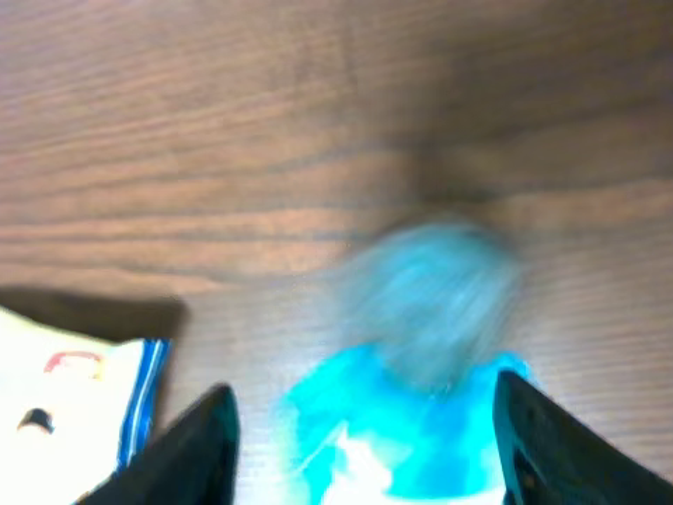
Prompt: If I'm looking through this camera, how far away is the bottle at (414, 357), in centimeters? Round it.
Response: 21 centimeters

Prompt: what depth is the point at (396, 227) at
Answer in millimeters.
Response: 206 millimeters

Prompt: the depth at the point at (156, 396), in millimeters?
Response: 238 millimeters

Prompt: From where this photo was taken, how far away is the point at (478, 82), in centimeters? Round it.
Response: 20 centimeters

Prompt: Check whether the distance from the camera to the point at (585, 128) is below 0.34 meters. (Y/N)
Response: Y

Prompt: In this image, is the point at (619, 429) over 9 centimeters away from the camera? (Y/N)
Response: Y

